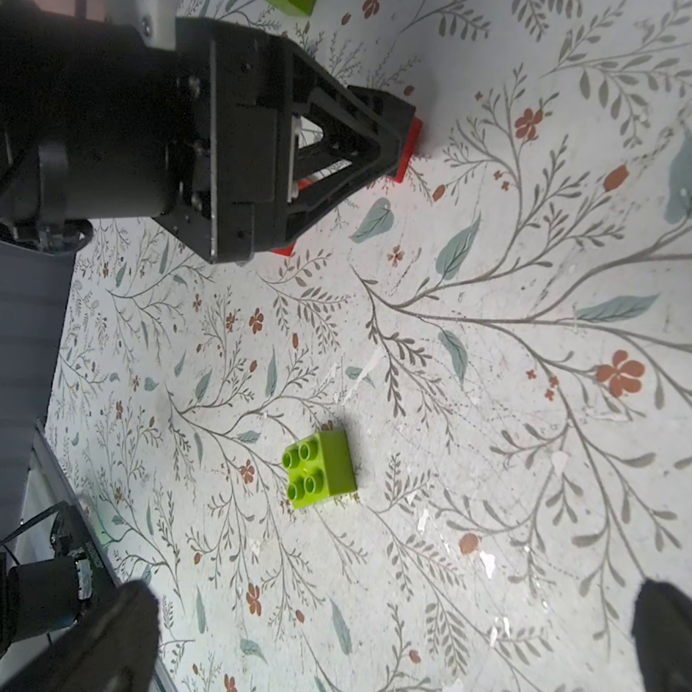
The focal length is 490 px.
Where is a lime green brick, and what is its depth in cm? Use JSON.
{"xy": [318, 465], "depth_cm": 25.9}
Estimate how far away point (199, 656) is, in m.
0.356
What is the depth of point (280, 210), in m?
0.177
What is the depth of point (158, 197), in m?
0.176
